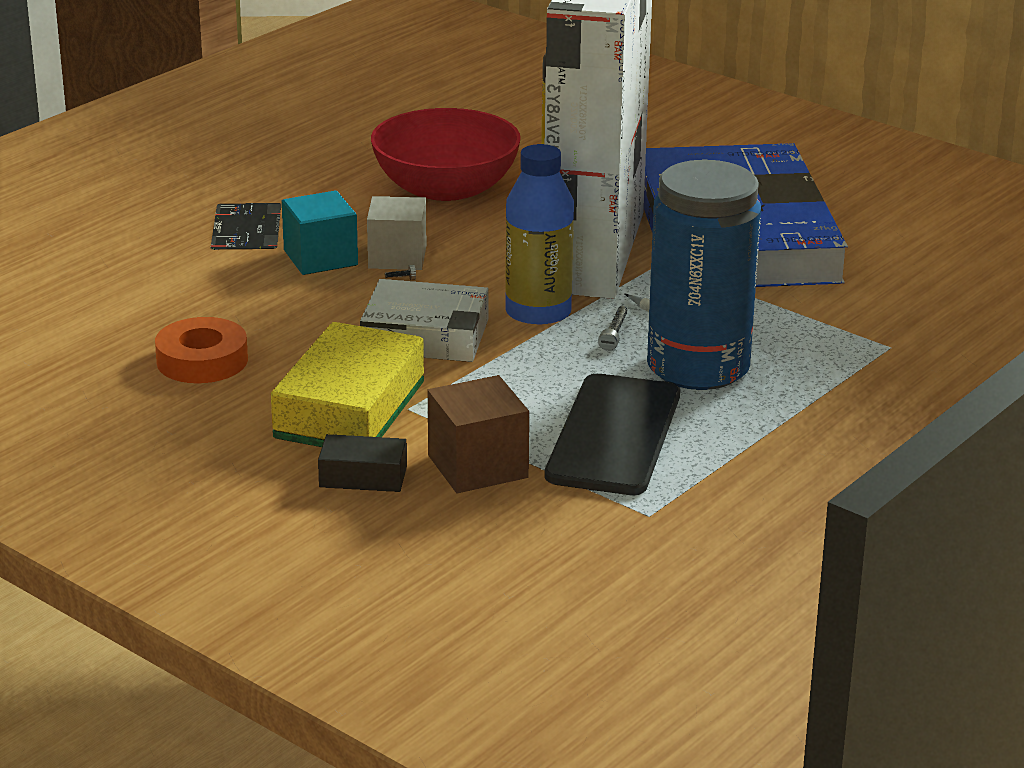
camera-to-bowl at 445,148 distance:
1.96 metres.
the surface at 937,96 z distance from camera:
2.01 metres.
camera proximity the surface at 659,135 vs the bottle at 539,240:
The bottle at 539,240.
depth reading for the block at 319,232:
1.77 metres.
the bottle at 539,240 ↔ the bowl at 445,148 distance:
0.31 metres.
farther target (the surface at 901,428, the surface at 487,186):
The surface at 487,186.
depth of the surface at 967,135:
2.01 metres.
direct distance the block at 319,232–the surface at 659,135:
0.40 metres.
